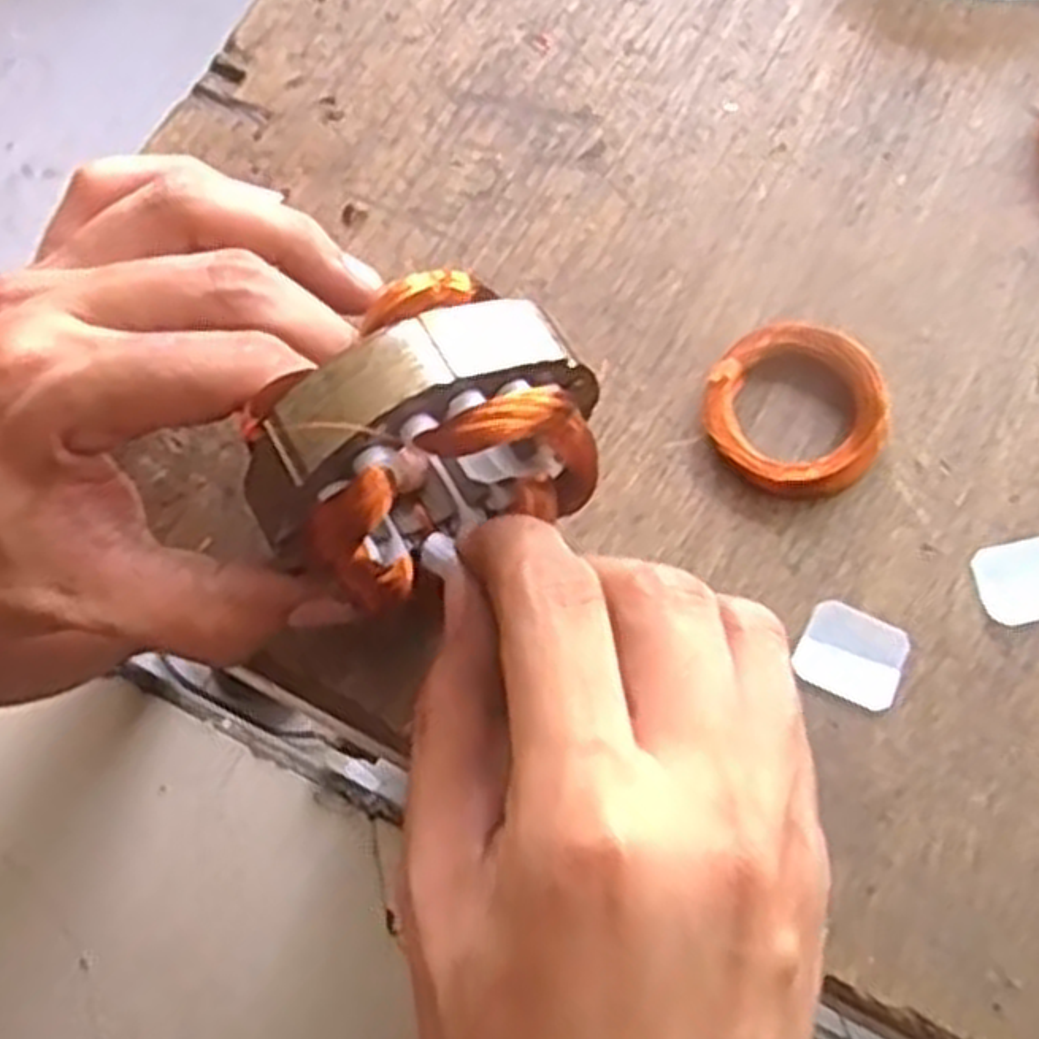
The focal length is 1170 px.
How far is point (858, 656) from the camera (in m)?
0.277
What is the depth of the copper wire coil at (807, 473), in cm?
29.8
